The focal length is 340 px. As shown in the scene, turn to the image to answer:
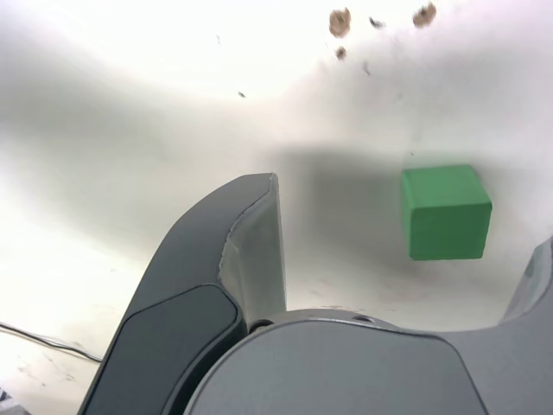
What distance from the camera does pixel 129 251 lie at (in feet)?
0.969

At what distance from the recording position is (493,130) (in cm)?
18.6

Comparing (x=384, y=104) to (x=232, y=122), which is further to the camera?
(x=232, y=122)

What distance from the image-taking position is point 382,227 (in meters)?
0.237

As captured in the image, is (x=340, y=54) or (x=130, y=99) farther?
(x=130, y=99)

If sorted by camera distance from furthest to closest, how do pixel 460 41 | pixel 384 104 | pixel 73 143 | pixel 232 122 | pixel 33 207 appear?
1. pixel 33 207
2. pixel 73 143
3. pixel 232 122
4. pixel 384 104
5. pixel 460 41

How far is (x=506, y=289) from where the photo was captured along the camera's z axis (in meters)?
0.253

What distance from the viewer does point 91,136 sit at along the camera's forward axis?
0.754ft

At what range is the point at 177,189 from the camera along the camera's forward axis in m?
0.246

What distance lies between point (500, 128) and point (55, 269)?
1.259ft

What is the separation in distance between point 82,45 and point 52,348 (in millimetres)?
406

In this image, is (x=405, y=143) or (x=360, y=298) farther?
(x=360, y=298)

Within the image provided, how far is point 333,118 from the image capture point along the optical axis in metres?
0.197

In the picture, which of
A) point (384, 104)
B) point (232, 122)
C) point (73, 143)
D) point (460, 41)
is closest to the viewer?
point (460, 41)

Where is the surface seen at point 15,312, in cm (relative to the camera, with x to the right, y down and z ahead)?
(-30.2, 12.2, 39.1)

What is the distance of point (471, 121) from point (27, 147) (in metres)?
0.296

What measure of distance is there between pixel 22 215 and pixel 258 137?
0.747 feet

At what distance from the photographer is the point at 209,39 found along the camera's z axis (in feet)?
0.594

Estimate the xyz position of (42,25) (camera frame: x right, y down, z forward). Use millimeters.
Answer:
(-131, -104, 190)

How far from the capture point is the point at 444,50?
16.7 centimetres

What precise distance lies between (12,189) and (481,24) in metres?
0.339

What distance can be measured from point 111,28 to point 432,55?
0.172m

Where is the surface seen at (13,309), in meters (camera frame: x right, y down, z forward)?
(-0.303, 0.119, 0.389)
